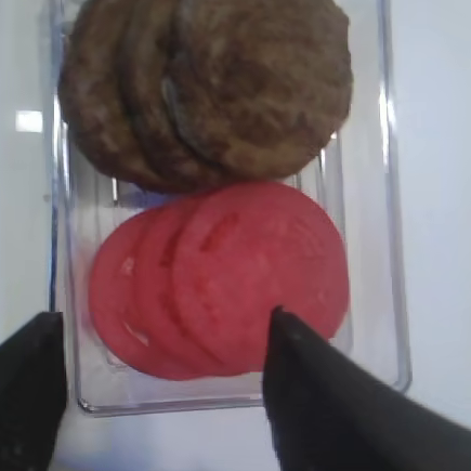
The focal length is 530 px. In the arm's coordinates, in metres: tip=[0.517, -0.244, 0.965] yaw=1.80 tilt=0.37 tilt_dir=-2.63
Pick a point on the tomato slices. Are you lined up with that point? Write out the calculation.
Tomato slices: pixel (222, 277)
Spot straight below the gripper: (191, 315)
Offset right in the image ≈ 0.014 m
Offset up in the image ≈ 0.015 m
Image right, in the arm's axes = (cos(yaw), sin(yaw)) = (cos(1.80), sin(1.80)) = (-0.227, 0.974)
Image up, in the arm's axes = (-sin(yaw), cos(yaw)) = (-0.974, -0.227)
Move = offset right × image right + offset up × image up = 0.014 × (-0.227, 0.974) + 0.015 × (-0.974, -0.227) = (-0.018, 0.010) m
New position = tip + move = (0.517, -0.244) + (-0.018, 0.010) = (0.499, -0.234) m
Length of the move = √((-0.018)² + 0.010²) = 0.021 m
Lined up (within 0.02 m)? 0.021 ≥ 0.02, so no
